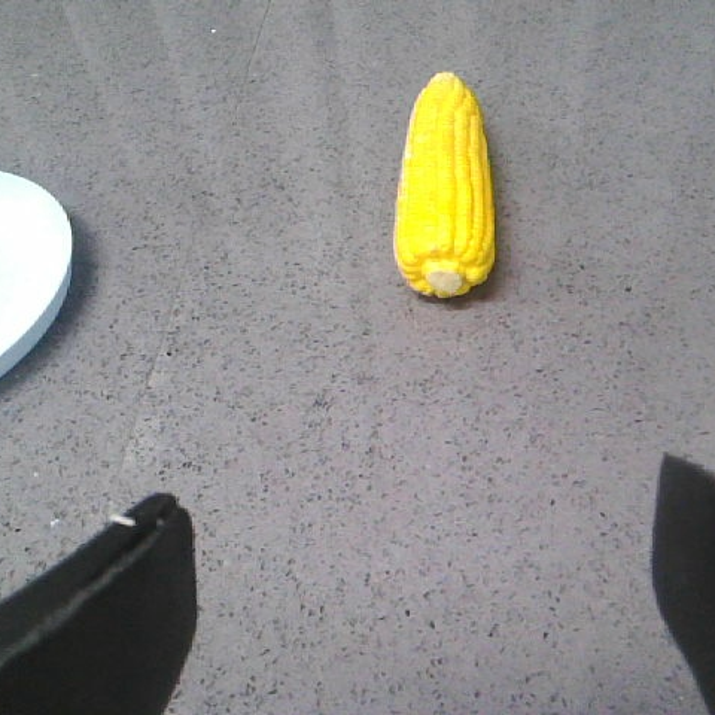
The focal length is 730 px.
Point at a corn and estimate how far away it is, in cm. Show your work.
Pixel: (443, 207)
Edge pixels: (399, 185), (490, 185)
Size in pixels = 490 - 399 = 91 px
Actual size ≈ 4.8 cm
Distance = focal length * actual size / size in pixels = 730 * 4.8 / 91 = 38.5 cm
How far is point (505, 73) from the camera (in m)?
0.517
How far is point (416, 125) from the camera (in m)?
0.415
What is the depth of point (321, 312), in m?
0.376
